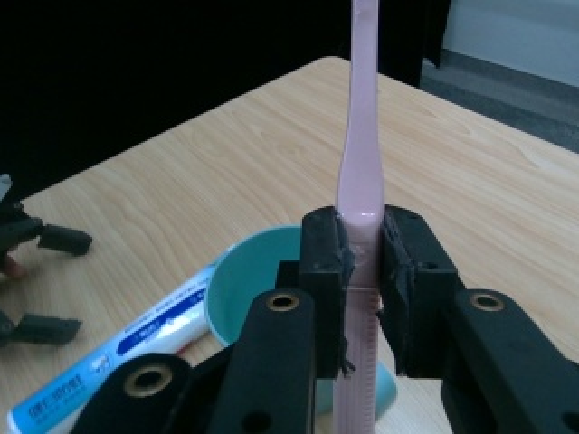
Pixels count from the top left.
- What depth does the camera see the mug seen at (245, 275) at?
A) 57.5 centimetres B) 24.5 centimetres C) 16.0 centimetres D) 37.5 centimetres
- B
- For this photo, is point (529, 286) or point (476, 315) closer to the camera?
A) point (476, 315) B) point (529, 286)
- A
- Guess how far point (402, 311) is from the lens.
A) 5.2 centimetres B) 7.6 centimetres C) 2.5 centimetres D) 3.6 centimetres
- B
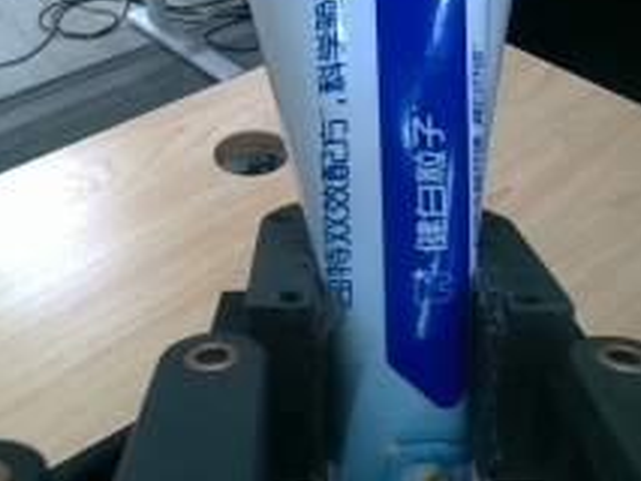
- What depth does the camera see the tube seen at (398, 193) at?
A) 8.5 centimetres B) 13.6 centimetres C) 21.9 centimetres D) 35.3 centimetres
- A
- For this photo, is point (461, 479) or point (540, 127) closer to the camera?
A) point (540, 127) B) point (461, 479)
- B
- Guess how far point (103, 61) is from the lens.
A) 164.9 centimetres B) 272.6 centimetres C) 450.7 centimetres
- A
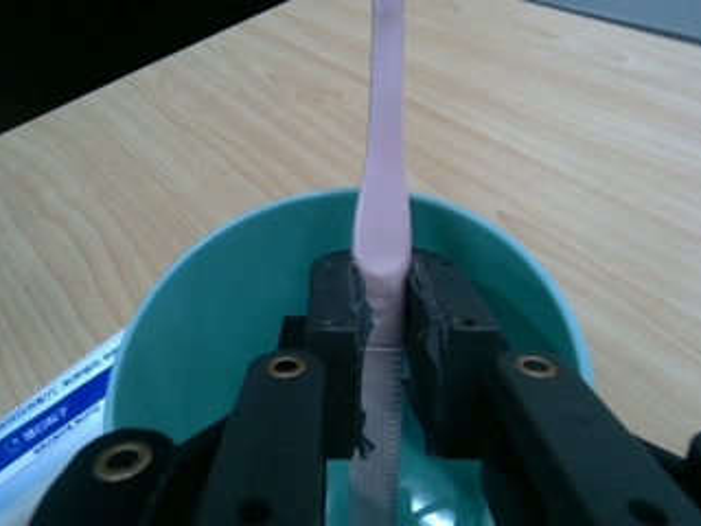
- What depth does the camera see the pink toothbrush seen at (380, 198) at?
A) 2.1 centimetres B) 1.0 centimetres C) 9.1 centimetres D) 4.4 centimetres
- C
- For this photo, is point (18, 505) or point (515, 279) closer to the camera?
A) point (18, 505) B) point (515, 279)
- B
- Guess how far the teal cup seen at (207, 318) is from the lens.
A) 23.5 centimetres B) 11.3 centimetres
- B
